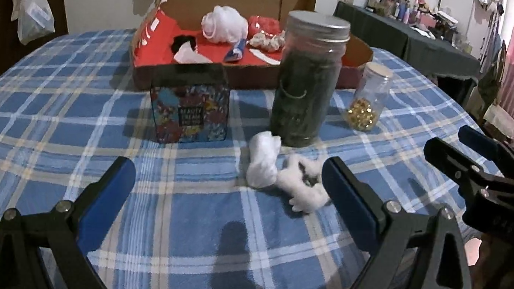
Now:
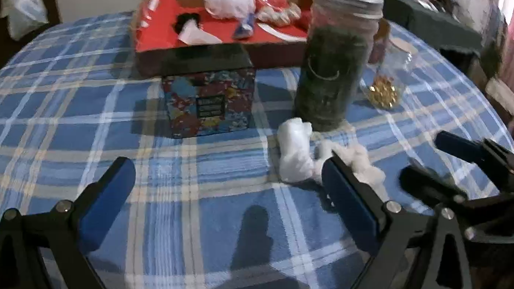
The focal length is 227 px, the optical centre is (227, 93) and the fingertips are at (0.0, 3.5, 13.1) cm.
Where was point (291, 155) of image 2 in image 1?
[257, 162]
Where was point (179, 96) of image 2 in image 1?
[164, 104]
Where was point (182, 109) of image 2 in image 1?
[167, 116]
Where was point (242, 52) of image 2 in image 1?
[221, 72]
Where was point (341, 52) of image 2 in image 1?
[310, 74]
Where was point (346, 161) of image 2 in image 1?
[312, 173]
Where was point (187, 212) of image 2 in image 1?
[161, 204]
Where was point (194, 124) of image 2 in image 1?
[176, 131]
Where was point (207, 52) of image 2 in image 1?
[191, 69]
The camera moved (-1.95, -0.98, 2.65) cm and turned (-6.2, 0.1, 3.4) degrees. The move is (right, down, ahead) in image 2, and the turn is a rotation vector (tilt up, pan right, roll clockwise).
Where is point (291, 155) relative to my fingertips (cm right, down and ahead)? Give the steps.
In image 1: (257, 162)
Lens distortion: small
Corrected for the turn = (257, 162) rotated by (6.2, -0.1, -3.4) degrees = (259, 134)
Parallax in x = 259 - 291 = -32 px
Pixels from centre = 259 - 227 = 32 px
Depth = (focal length * move right - pixels from centre * move ahead) / parallax = (227 * (-1.95) - 32 * 2.65) / (-32) = (-442.65 - 84.8) / (-32) = -527.45 / (-32) = 16.5 cm
Right of the camera ≈ 4.9 cm
Down from the camera ≈ 4.7 cm
From the fingertips = (right, down, depth) - fingertips = (4.9, 4.7, 16.5) - (0.0, 3.5, 13.1) = (4.9, 1.2, 3.4) cm
Between the fingers? no
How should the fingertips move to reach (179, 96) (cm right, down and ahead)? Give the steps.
In image 1: (164, 104)
Lens distortion: too large to triangulate
Estimated depth ≈ 16.2 cm
Right of the camera = (x - centre x) * depth / focal length = (179 - 227) * 16.2 / 227 = -3.4 cm
Down from the camera = (y - centre y) * depth / focal length = (96 - 93) * 16.2 / 227 = 0.2 cm
From the fingertips = (right, down, depth) - fingertips = (-3.4, 0.2, 16.2) - (0.0, 3.5, 13.1) = (-3.4, -3.3, 3.1) cm
Between the fingers? no
